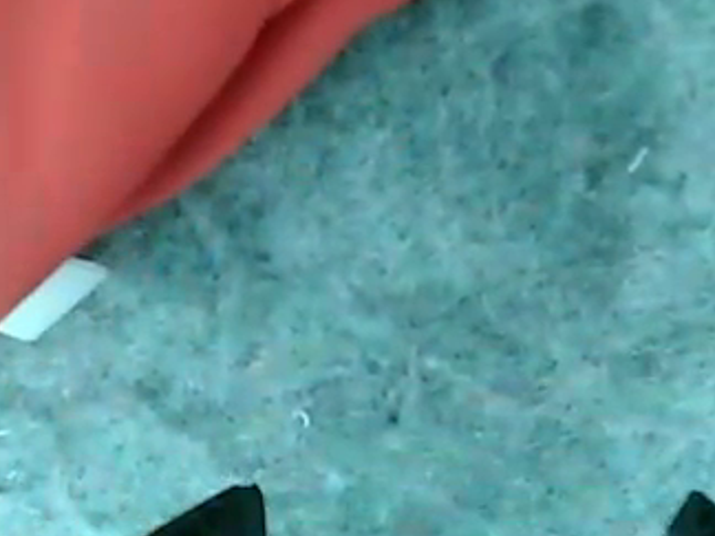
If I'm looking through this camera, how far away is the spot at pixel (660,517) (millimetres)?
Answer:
The spot at pixel (660,517) is at a depth of 160 millimetres.
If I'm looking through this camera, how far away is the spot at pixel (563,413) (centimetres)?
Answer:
The spot at pixel (563,413) is at a depth of 14.8 centimetres.
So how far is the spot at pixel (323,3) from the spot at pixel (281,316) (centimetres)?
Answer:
The direct distance between the spot at pixel (323,3) and the spot at pixel (281,316) works out to 4.5 centimetres.
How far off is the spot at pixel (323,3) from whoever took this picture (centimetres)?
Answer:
In camera coordinates, the spot at pixel (323,3) has a depth of 10.7 centimetres.
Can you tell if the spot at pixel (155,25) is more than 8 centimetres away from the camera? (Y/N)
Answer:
Y
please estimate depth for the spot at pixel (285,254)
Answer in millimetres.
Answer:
The range from the camera to the spot at pixel (285,254) is 131 millimetres.
